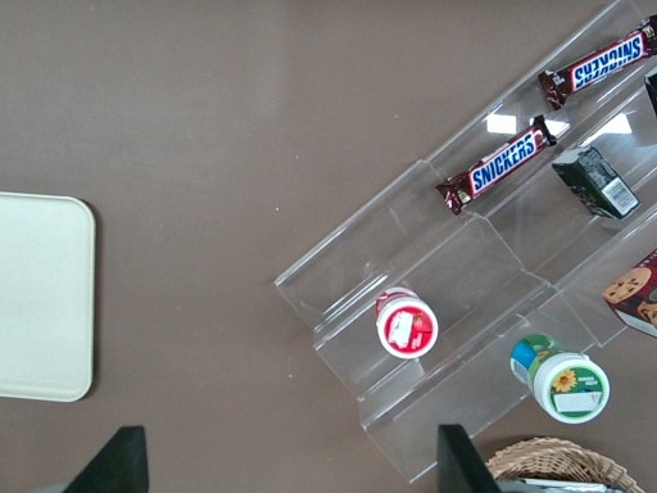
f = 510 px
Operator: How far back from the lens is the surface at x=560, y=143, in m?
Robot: 0.572 meters
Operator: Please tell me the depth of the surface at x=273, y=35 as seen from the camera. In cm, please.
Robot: 58.6 centimeters
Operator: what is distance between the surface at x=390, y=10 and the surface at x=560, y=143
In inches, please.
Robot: 9.5 inches
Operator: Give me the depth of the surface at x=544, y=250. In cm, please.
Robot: 59.3 centimeters
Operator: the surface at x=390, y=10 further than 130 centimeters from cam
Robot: No
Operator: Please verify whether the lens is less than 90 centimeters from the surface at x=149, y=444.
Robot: Yes
